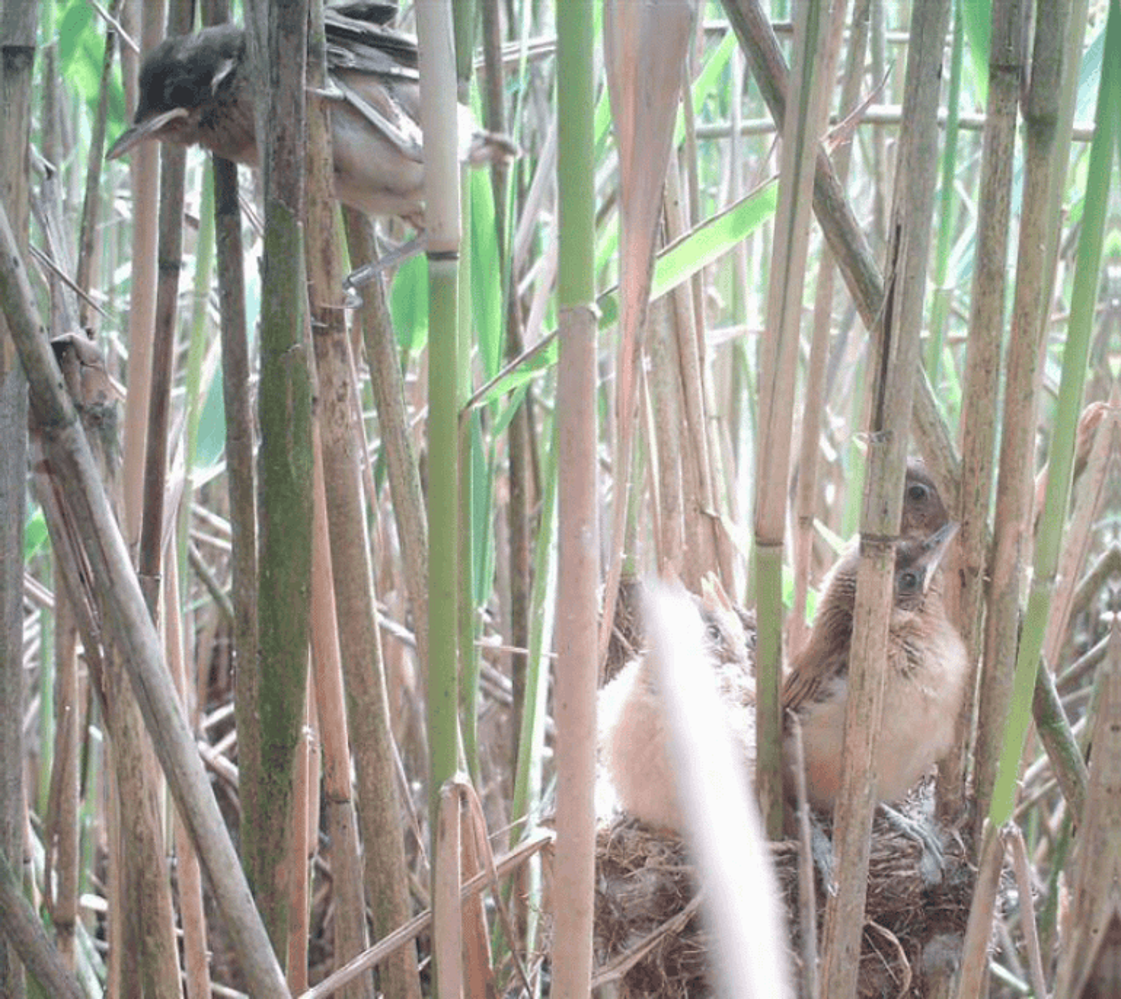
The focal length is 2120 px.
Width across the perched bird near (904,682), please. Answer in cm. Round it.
Maybe 4 centimetres.
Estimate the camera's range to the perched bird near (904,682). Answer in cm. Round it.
Maybe 48 centimetres.
